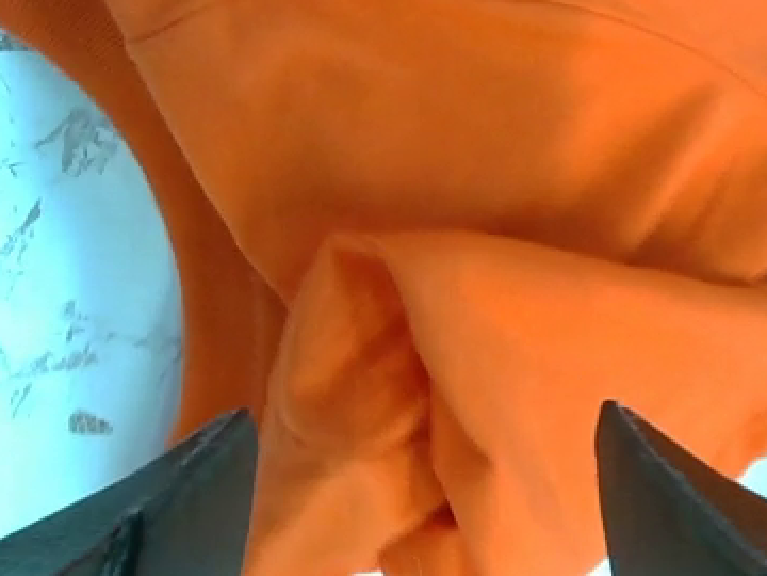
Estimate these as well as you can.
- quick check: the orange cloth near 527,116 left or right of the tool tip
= right
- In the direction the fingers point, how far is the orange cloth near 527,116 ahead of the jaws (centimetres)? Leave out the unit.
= 8.4
